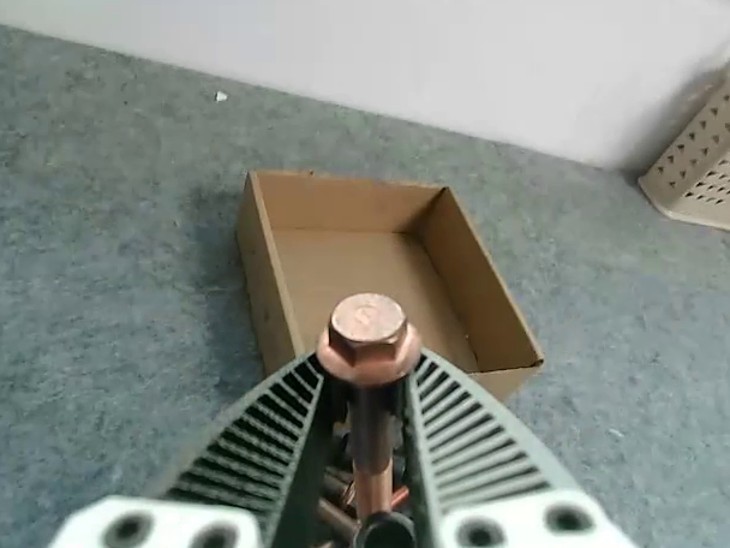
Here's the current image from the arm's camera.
how far is the surface at <714, 114> from the surface at <310, 149> in real life Answer: Straight-line distance, the surface at <310, 149> to the surface at <714, 114>: 44.7 centimetres.
how far is the surface at <171, 78> from the surface at <558, 236> in real life Answer: Straight-line distance, the surface at <558, 236> to the surface at <171, 78>: 37.6 centimetres.
how far is the surface at <544, 135> from the surface at <77, 58> in real life Answer: Straight-line distance, the surface at <77, 58> to the surface at <544, 135>: 46.3 centimetres.
Between the surface at <558, 236> and the surface at <600, 412>, which is at greater depth? Answer: Of the two, the surface at <558, 236> and the surface at <600, 412>, the farther is the surface at <558, 236>.
Say the depth of the surface at <310, 149>. Answer: From the viewpoint of this photo, the surface at <310, 149> is 46.0 centimetres away.
Camera distance of the surface at <171, 78>? Answer: The depth of the surface at <171, 78> is 44.9 centimetres.
The surface at <714, 114>: more than 40 centimetres from the lens or not? Return a boolean. Answer: true
Estimate depth: the surface at <77, 58>. Answer: From the viewpoint of this photo, the surface at <77, 58> is 42.2 centimetres away.
